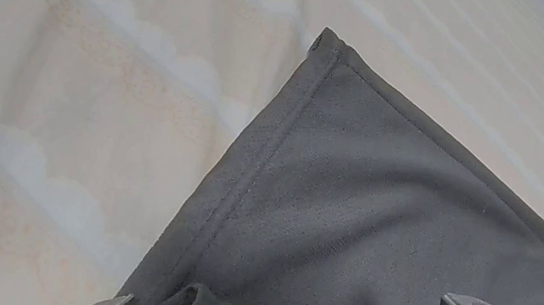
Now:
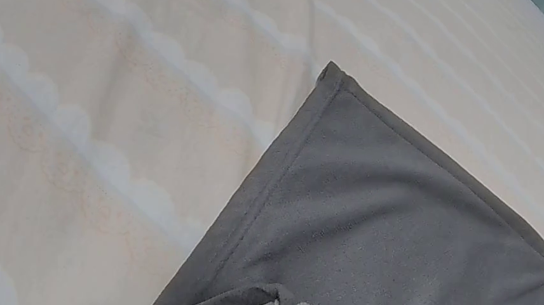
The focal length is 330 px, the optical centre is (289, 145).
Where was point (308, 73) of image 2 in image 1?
[297, 41]
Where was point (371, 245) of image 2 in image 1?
[375, 266]
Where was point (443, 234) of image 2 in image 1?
[463, 248]
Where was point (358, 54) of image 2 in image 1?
[359, 23]
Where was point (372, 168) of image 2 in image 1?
[377, 164]
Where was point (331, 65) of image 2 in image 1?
[327, 33]
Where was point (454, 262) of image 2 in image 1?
[474, 282]
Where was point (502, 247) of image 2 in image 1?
[525, 259]
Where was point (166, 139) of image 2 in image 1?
[98, 123]
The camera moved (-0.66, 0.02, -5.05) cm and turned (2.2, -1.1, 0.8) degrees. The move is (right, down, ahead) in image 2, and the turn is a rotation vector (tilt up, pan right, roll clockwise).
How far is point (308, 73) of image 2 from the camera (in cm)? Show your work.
Same point in image 1: (297, 41)
Lens distortion: small
Without the rotation = (297, 41) rotated by (-2.2, 1.1, -0.8) degrees = (302, 55)
Parallax in y = 55 - 73 = -18 px
Pixels from centre = 55 - 145 = -90 px
Depth = (focal length * move down - pixels from centre * move ahead) / parallax = (330 * 0.02 - (-90) * (-5.05)) / (-18) = (6.6 - 454.5) / (-18) = -447.9 / (-18) = 24.9 cm
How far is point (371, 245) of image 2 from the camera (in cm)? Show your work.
Same point in image 1: (375, 266)
Lens distortion: too large to triangulate
Estimated depth: about 18.7 cm
